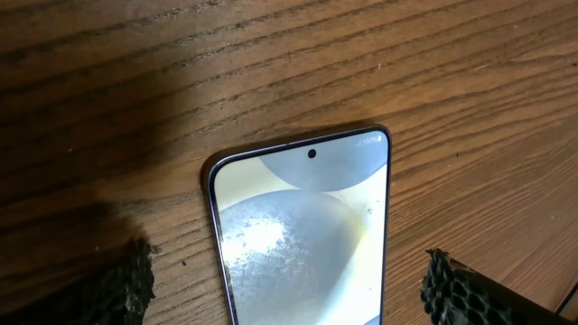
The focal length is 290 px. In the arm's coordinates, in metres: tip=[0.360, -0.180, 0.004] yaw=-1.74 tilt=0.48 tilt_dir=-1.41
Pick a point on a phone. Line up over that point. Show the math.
Phone: pixel (298, 192)
Spot straight below the gripper: (268, 242)
Offset right in the picture ≈ 0.012 m
Offset up in the picture ≈ 0.018 m
Picture right, in the arm's axes = (cos(yaw), sin(yaw)) = (cos(-1.74), sin(-1.74)) = (-0.168, -0.986)
Picture up, in the arm's axes = (-sin(yaw), cos(yaw)) = (0.986, -0.168)
Move = offset right * picture right + offset up * picture up = 0.012 * (-0.168, -0.986) + 0.018 * (0.986, -0.168) = (0.016, -0.015) m
Goal = tip + move = (0.360, -0.180) + (0.016, -0.015) = (0.376, -0.195) m
Length of the move = sqrt(0.016^2 + (-0.015)^2) = 0.022 m
Lined up to begin with (within 0.02 m)? 0.022 >= 0.02, so no
